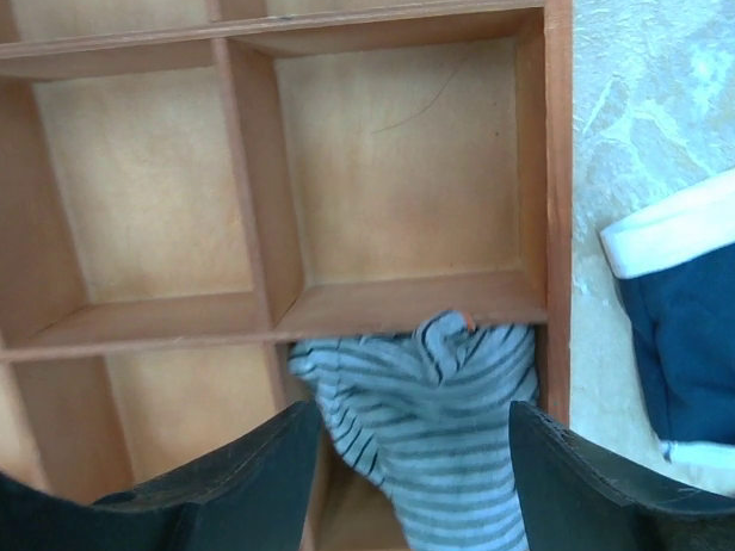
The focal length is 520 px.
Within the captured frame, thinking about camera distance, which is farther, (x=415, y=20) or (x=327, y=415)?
(x=327, y=415)

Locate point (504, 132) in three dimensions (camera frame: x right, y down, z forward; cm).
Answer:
(4.8, -5.0, 17.7)

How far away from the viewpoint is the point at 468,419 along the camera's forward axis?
156 millimetres

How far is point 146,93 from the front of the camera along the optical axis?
0.613ft

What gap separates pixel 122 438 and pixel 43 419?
1.91 inches

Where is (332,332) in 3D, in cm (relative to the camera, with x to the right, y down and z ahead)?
(-1.0, 1.7, 15.5)

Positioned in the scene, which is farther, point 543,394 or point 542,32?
point 543,394

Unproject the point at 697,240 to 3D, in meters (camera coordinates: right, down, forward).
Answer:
(0.119, -0.013, 0.175)

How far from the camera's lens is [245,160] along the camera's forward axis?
145 mm

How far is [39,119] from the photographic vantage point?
19.2 cm

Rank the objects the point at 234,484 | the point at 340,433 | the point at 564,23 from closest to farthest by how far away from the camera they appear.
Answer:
1. the point at 234,484
2. the point at 564,23
3. the point at 340,433

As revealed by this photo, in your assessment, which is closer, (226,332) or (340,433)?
(226,332)

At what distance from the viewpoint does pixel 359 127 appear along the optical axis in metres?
0.182

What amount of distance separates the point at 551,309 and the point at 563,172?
0.128 feet

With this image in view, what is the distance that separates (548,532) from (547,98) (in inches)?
4.02

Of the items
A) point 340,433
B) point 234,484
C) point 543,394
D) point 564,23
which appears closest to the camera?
point 234,484

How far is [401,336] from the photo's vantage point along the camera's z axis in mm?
154

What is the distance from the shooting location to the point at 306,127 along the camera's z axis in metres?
0.184

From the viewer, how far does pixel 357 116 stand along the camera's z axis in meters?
0.181

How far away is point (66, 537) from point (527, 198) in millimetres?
152

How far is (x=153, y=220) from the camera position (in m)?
0.199

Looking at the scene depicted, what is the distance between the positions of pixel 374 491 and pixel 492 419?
0.070m

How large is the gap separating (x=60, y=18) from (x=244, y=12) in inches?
2.97
